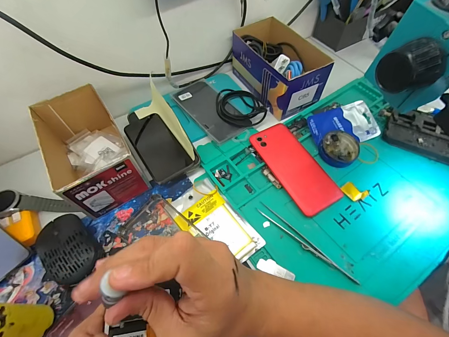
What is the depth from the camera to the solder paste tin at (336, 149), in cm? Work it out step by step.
Opposite edges: (317, 149), (359, 149)
Real size parallel to the image plane ≈ 7.1 cm
Apparent size = 359 - 317 = 42 px
Focal length ≈ 230 px
Depth = focal length * real size / apparent size = 230 * 7.1 / 42 = 38.9 cm
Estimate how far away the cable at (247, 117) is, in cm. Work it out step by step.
Opposite edges: (216, 109), (267, 109)
Real size parallel to the image plane ≈ 9.7 cm
Apparent size = 267 - 216 = 51 px
Depth = focal length * real size / apparent size = 230 * 9.7 / 51 = 43.7 cm
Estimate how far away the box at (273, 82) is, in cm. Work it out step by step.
Opposite edges: (244, 26), (316, 101)
Real size parallel to the image plane ≈ 20.5 cm
Apparent size = sqrt((316 - 244)^2 + (101 - 26)^2) = 104 px
Depth = focal length * real size / apparent size = 230 * 20.5 / 104 = 45.3 cm
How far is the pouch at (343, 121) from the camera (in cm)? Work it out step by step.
Opposite edges: (311, 136), (373, 116)
Real size parallel to the image plane ≈ 11.7 cm
Apparent size = sqrt((373 - 311)^2 + (136 - 116)^2) = 65 px
Depth = focal length * real size / apparent size = 230 * 11.7 / 65 = 41.4 cm
